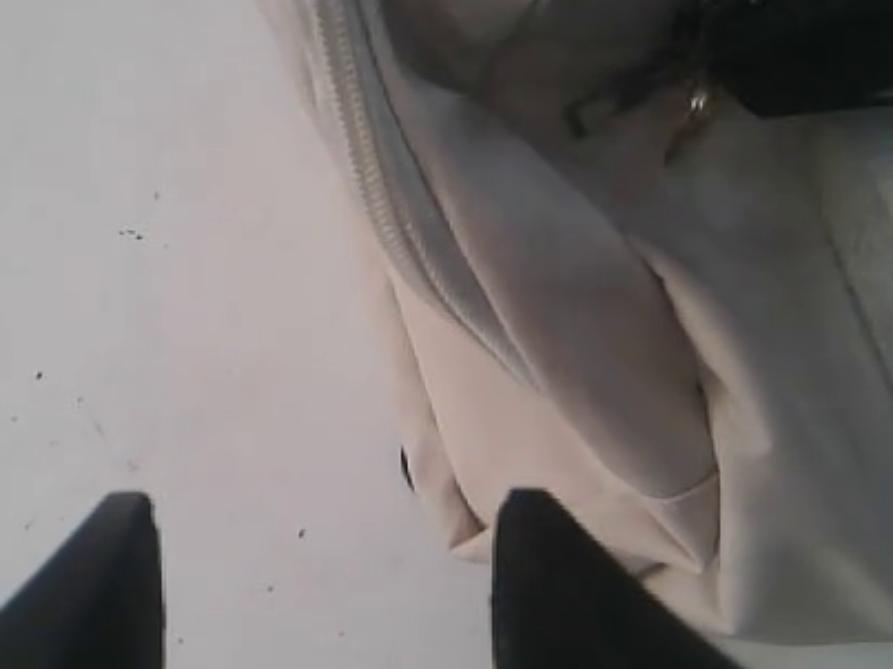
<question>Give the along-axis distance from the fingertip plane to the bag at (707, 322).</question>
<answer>9.4 cm.</answer>
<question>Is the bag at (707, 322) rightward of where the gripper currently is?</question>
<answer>Yep.</answer>
